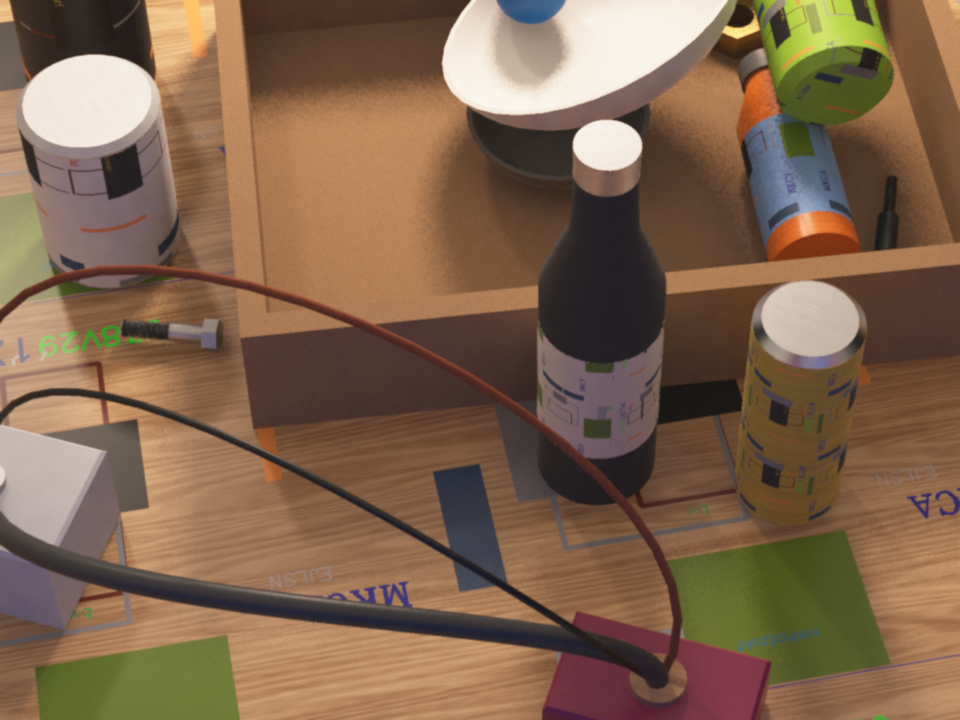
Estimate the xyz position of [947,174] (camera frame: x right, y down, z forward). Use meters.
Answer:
(0.254, -0.101, 1.356)

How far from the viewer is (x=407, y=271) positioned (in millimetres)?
1349

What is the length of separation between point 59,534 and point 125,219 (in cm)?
20.0

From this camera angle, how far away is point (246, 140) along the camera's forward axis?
4.306 ft

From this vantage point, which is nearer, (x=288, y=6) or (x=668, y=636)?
(x=668, y=636)

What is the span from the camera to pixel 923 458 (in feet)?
4.17

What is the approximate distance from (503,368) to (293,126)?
0.757ft

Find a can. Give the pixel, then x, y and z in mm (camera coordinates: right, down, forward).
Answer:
[798, 401], at (148, 19, 1162)

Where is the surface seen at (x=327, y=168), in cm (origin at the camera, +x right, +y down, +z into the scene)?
(-8.5, -10.7, 139.7)

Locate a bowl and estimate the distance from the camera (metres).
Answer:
(577, 58), 1.392 metres

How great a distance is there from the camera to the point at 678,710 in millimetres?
1140

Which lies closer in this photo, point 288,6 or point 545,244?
point 545,244

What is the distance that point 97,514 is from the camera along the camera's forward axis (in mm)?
1220

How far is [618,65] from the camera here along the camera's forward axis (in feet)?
4.49

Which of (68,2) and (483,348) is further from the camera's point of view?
(68,2)

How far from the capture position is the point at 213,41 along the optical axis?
1.47 metres

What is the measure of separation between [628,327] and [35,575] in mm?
303

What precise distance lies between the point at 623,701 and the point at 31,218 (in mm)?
458

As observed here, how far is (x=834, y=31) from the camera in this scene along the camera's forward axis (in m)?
1.31
